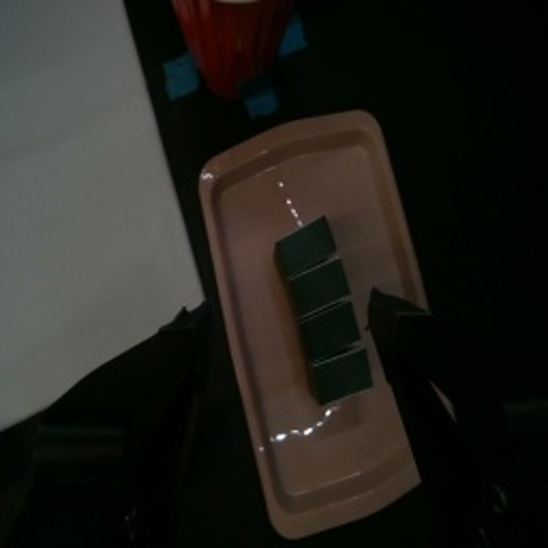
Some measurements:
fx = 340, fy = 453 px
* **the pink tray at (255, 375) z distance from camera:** 25 cm
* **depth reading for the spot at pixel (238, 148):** 26 cm
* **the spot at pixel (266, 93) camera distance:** 27 cm
